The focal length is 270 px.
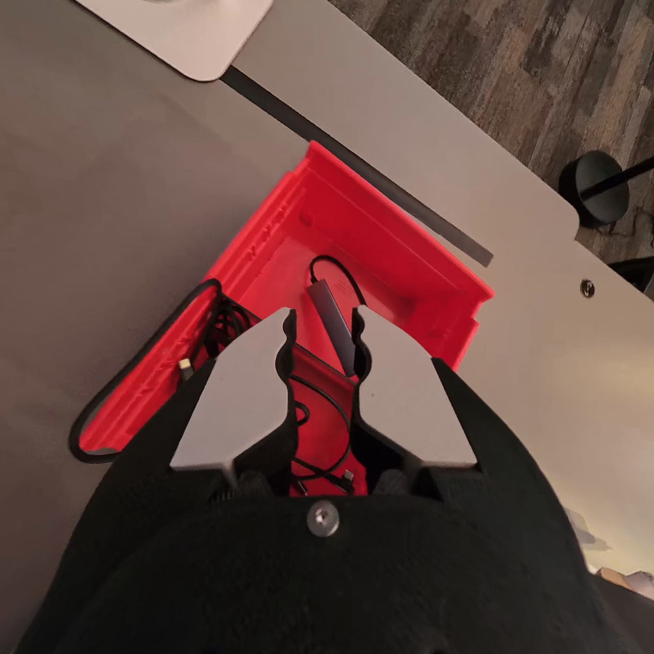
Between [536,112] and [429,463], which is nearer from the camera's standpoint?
[429,463]

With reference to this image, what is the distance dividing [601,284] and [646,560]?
1.577 feet

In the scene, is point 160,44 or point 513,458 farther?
point 160,44

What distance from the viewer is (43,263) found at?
0.841 feet

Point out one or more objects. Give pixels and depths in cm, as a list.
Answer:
- slim grey hub (330, 320): 28.1 cm
- red bin (400, 226): 25.1 cm

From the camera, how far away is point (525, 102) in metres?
1.380

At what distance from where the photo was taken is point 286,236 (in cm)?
31.2

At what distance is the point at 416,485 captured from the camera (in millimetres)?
65

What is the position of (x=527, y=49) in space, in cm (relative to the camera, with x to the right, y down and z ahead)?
(102.8, -142.5, 140.8)

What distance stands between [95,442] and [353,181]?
0.277 m

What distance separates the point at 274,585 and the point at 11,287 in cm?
35.5

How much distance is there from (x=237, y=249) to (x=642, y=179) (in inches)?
95.63

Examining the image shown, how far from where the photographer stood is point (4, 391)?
24.4cm

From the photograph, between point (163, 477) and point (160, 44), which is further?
point (160, 44)

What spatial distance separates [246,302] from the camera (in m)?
0.297

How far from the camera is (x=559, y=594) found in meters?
0.044

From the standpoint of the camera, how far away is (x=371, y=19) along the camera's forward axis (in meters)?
1.189

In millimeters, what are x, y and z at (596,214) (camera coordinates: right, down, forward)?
(1336, -558, 1361)
